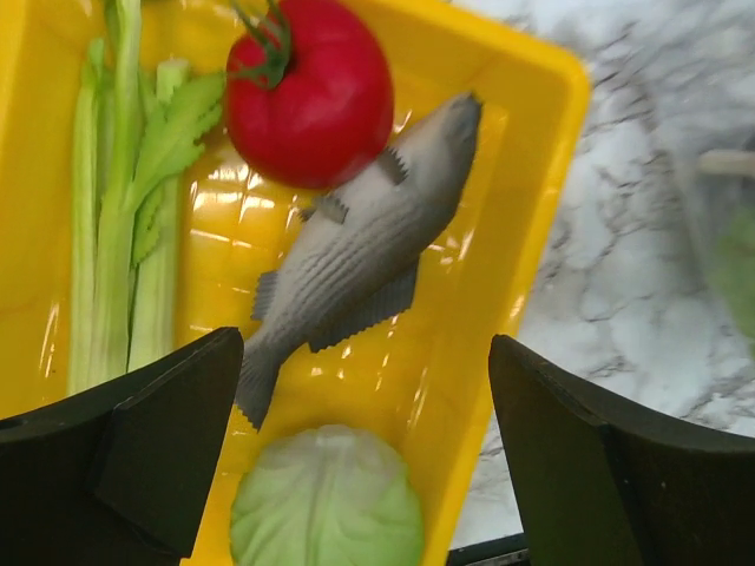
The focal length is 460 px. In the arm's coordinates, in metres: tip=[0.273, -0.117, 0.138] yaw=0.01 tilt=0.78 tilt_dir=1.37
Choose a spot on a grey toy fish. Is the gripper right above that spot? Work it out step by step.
Grey toy fish: at (347, 274)
Where the gripper would land: (332, 304)
Offset right in the picture ≈ 0.008 m
Offset up in the picture ≈ 0.016 m
Picture right, in the arm's axes = (cos(yaw), sin(yaw)) = (cos(0.01), sin(0.01)) = (1.000, 0.010)
Picture up, in the arm's axes = (-sin(yaw), cos(yaw)) = (-0.010, 1.000)
Move = offset right × picture right + offset up × picture up = 0.008 × (1.000, 0.010) + 0.016 × (-0.010, 1.000) = (0.008, 0.016) m
Goal = tip + move = (0.273, -0.117) + (0.008, 0.016) = (0.281, -0.101) m
Distance to move = √(0.008² + 0.016²) = 0.018 m
Lined up (within 0.02 m)? 0.018 < 0.02, so yes
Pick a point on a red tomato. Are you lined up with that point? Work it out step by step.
Red tomato: at (310, 105)
Where the gripper would land: (332, 304)
Offset right in the picture ≈ -0.012 m
Offset up in the picture ≈ 0.088 m
Picture right, in the arm's axes = (cos(yaw), sin(yaw)) = (cos(0.01), sin(0.01)) = (1.000, 0.010)
Picture up, in the arm's axes = (-sin(yaw), cos(yaw)) = (-0.010, 1.000)
Move = offset right × picture right + offset up × picture up = -0.012 × (1.000, 0.010) + 0.088 × (-0.010, 1.000) = (-0.013, 0.088) m
Goal = tip + move = (0.273, -0.117) + (-0.013, 0.088) = (0.260, -0.029) m
Distance to move = √((-0.013)² + 0.088²) = 0.089 m
Lined up (within 0.02 m)? 0.089 ≥ 0.02, so no
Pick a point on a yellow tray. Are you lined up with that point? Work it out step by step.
Yellow tray: at (407, 380)
Where the gripper would land: (332, 304)
Offset right in the picture ≈ 0.048 m
Offset up in the picture ≈ -0.053 m
Picture right, in the arm's axes = (cos(yaw), sin(yaw)) = (cos(0.01), sin(0.01)) = (1.000, 0.010)
Picture up, in the arm's axes = (-sin(yaw), cos(yaw)) = (-0.010, 1.000)
Move = offset right × picture right + offset up × picture up = 0.048 × (1.000, 0.010) + (-0.053) × (-0.010, 1.000) = (0.049, -0.053) m
Goal = tip + move = (0.273, -0.117) + (0.049, -0.053) = (0.322, -0.170) m
Distance to move = √(0.049² + (-0.053)²) = 0.072 m
Lined up (within 0.02 m)? 0.072 ≥ 0.02, so no
